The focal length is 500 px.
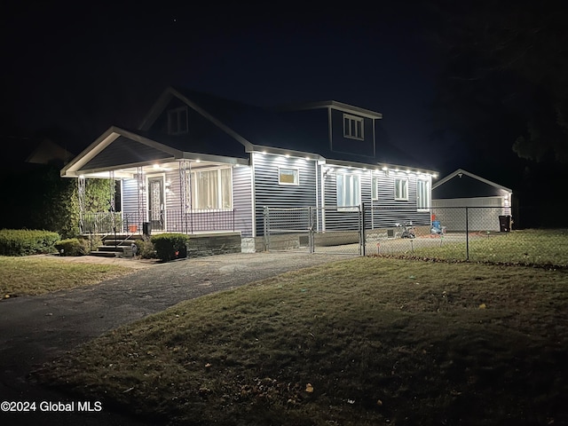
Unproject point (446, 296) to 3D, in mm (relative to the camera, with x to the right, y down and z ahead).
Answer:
(2619, 1349, 8047)

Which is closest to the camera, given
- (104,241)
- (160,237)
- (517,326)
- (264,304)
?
(517,326)

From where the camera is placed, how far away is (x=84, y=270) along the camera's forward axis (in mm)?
13359

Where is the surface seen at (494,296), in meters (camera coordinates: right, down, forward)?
(3.33, 1.32, 7.89)

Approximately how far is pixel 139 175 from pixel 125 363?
14.4 meters

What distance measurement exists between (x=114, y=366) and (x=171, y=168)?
13.8 meters

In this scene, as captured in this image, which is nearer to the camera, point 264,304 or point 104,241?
point 264,304

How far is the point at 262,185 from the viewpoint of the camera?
17906mm

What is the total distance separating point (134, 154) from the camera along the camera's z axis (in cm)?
1823

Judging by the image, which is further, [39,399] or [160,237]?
[160,237]

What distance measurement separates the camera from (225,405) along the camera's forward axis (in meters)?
4.89

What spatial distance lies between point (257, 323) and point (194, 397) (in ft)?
6.80

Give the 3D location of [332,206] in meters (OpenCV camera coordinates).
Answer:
(2.04, -0.28, 21.11)

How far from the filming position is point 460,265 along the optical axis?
1080 centimetres

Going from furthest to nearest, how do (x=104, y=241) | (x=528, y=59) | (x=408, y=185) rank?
(x=408, y=185) > (x=104, y=241) > (x=528, y=59)

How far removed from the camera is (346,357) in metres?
5.79

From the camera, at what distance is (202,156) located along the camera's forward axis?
16359 mm

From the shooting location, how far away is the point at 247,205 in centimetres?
1767

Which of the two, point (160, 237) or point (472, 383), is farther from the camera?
point (160, 237)

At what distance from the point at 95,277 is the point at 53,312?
11.5ft

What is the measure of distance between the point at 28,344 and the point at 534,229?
1160 inches

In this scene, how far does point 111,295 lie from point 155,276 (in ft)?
6.58

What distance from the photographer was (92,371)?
233 inches
